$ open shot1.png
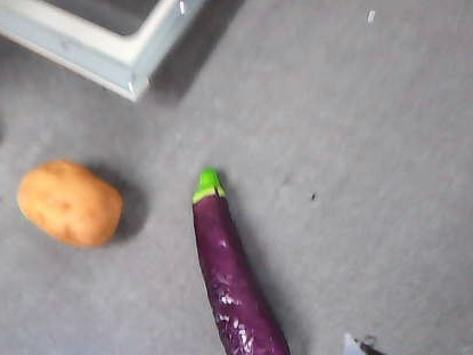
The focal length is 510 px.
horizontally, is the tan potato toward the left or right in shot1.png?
left
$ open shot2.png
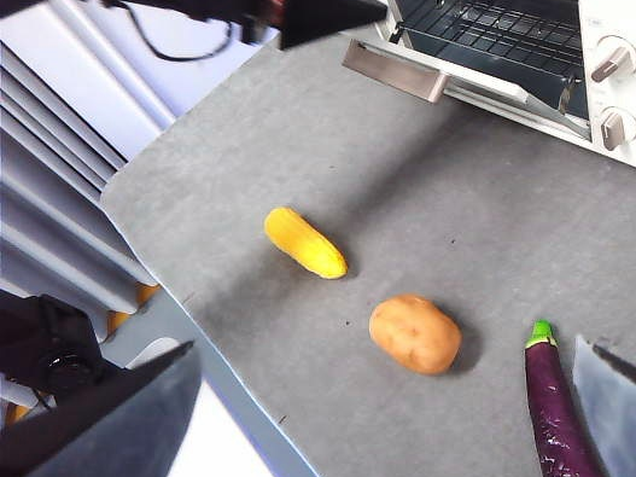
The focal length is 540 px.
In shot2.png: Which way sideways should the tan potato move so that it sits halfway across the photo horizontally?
left
